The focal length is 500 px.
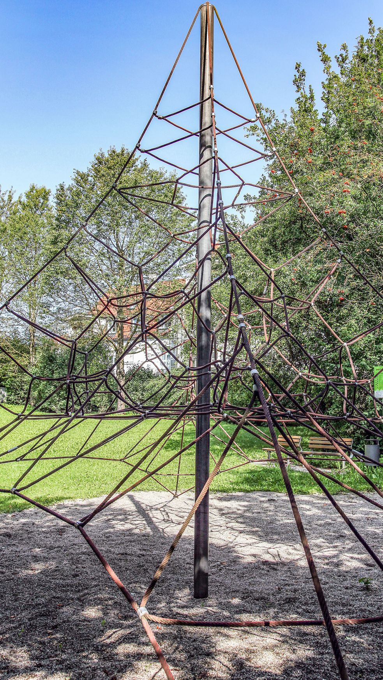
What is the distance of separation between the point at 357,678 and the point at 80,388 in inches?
667

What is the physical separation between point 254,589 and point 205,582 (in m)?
0.35

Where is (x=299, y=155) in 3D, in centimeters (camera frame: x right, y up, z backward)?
(224, 384, -1030)

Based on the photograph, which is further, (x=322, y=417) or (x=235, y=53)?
(x=235, y=53)

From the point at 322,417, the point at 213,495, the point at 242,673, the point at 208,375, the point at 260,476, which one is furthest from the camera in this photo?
the point at 260,476

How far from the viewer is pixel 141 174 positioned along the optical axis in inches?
736

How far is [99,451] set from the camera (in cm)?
1042

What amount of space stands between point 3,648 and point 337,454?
5.64 metres

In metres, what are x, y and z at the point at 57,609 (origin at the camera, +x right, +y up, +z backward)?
(-0.76, -1.53, -2.80)

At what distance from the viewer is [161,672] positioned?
2160 millimetres

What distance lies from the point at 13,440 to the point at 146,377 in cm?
791

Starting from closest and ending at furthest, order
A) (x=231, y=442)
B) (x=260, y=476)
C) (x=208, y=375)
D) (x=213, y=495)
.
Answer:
1. (x=231, y=442)
2. (x=208, y=375)
3. (x=213, y=495)
4. (x=260, y=476)

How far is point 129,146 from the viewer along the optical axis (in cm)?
1962

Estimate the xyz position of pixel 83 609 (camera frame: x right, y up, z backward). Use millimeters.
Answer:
(-613, -1527, -2805)

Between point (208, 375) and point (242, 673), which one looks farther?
point (208, 375)

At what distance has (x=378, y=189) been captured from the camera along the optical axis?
8094 mm

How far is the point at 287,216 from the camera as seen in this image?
10109mm

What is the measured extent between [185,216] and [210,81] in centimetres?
1542

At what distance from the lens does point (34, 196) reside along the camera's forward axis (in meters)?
22.8

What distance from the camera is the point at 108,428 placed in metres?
13.8

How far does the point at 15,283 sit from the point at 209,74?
61.7ft

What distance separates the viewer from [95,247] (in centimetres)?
1792

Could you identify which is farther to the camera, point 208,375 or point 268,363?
point 268,363
